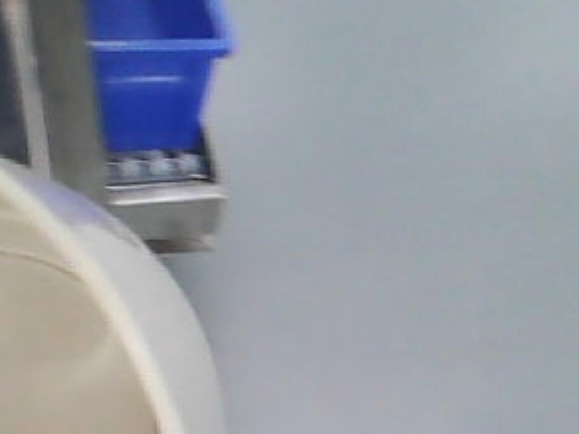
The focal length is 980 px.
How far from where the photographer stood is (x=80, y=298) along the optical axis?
0.565 ft

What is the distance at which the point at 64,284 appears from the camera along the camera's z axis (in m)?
0.172

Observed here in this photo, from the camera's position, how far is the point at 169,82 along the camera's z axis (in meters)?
1.398

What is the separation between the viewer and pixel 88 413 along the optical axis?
6.91 inches

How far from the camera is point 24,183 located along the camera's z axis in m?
0.119
